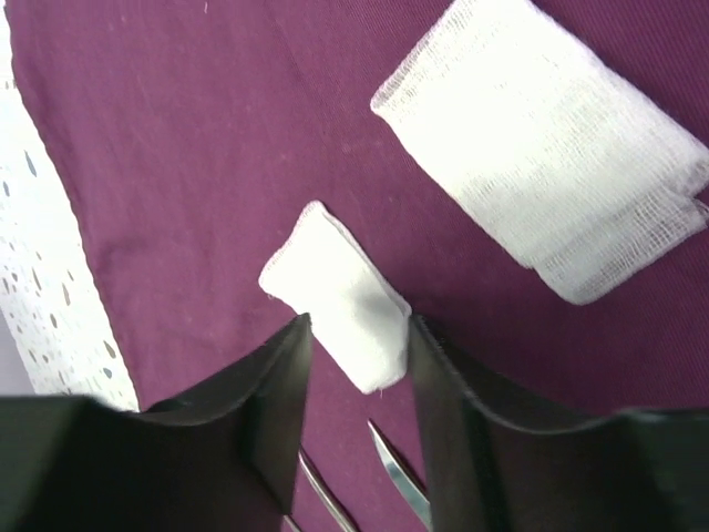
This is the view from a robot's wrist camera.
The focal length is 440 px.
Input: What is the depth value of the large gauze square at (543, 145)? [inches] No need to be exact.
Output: ~4 in
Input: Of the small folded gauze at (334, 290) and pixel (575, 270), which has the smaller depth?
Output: pixel (575, 270)
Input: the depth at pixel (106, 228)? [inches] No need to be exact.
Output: ~11 in
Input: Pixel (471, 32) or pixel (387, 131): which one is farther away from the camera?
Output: pixel (387, 131)
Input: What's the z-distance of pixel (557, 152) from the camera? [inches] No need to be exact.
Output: ~4 in
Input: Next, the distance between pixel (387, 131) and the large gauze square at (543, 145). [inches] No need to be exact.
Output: ~2 in
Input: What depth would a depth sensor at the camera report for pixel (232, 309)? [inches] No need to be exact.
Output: ~8 in
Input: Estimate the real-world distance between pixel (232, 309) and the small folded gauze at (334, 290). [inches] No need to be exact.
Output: ~3 in
